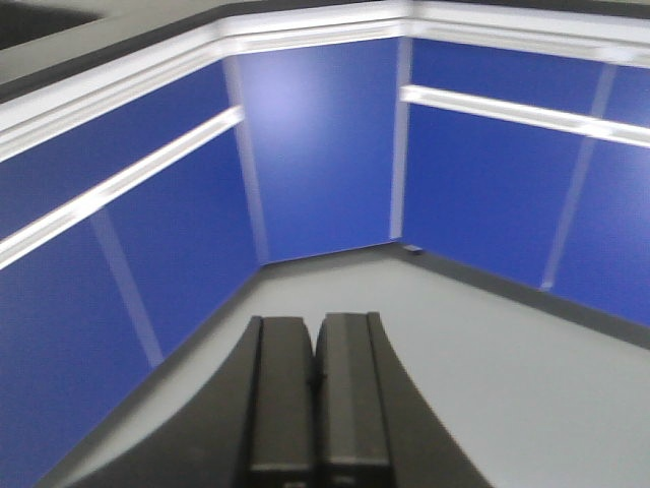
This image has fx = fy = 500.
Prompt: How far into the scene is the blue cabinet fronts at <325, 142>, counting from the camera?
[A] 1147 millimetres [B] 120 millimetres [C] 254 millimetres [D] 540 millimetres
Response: A

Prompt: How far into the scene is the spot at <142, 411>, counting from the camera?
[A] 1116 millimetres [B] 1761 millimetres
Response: A

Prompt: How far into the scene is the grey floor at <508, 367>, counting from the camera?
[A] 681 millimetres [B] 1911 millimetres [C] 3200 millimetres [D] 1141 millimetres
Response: D

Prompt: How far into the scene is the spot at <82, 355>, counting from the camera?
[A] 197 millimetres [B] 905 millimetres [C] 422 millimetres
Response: B

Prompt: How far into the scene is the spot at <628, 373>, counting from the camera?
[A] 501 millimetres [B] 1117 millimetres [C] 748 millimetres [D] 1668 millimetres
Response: B

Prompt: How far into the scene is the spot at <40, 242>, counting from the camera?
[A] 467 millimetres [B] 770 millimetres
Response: B

